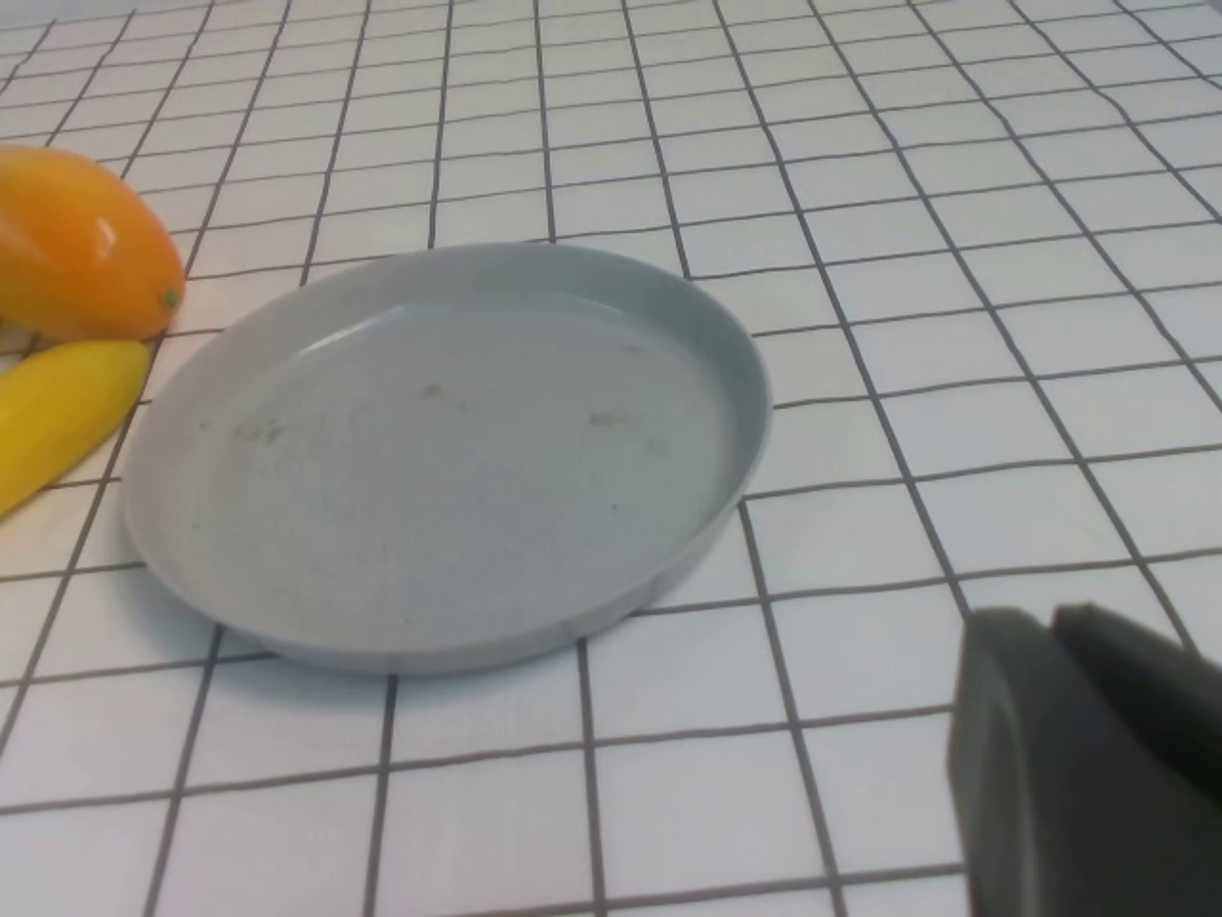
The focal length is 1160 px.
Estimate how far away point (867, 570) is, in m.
0.31
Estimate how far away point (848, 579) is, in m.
0.31
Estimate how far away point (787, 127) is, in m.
0.51
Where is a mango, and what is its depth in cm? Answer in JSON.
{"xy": [77, 237], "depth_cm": 38.5}
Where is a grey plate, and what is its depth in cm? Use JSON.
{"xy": [449, 449], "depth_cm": 36.0}
